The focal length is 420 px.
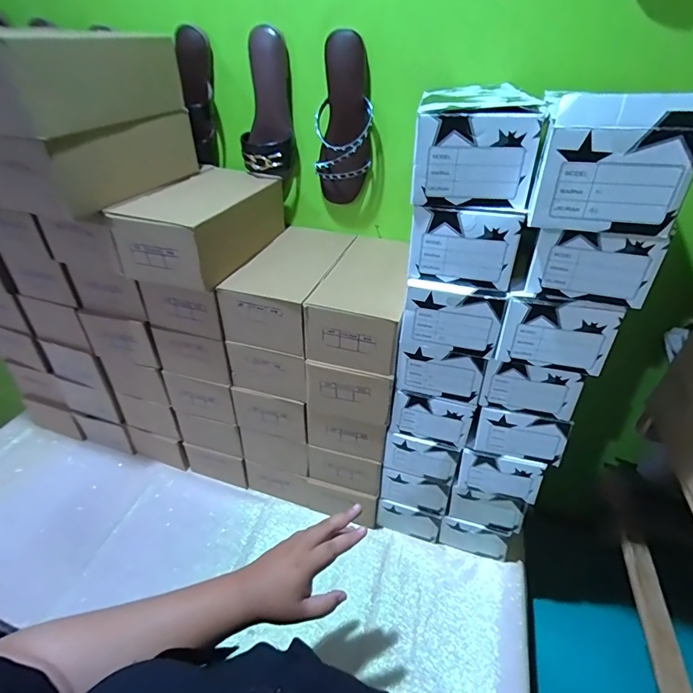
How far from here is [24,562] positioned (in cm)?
78.4

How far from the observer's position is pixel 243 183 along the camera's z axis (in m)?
0.708

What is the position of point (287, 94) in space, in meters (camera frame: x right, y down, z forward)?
(-0.099, -0.423, 0.697)

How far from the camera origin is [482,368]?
0.562 meters

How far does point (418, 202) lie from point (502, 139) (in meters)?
0.100

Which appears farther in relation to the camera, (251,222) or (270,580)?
(251,222)

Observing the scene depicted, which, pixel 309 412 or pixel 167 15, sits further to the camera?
pixel 167 15

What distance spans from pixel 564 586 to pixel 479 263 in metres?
0.848

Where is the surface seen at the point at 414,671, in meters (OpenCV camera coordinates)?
(0.106, 0.510, 0.653)

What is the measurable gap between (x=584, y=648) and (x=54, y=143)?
1128 millimetres

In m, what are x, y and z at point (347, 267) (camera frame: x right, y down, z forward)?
(0.001, -0.131, 0.691)

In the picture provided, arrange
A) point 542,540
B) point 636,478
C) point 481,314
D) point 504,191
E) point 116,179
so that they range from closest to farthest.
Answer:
point 504,191
point 481,314
point 116,179
point 636,478
point 542,540

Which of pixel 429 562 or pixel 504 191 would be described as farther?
pixel 429 562

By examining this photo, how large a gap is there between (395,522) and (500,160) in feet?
2.209

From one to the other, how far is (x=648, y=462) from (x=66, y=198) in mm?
1119

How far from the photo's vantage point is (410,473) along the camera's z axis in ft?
2.387

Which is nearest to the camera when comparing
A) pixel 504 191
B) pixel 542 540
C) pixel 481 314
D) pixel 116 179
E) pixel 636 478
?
pixel 504 191

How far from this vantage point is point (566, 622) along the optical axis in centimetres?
79.3

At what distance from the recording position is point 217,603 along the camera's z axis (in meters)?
0.463

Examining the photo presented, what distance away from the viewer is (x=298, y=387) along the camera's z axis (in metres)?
0.691

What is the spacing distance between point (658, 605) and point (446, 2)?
920 millimetres

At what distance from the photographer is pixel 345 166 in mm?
694

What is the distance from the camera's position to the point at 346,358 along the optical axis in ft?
2.026
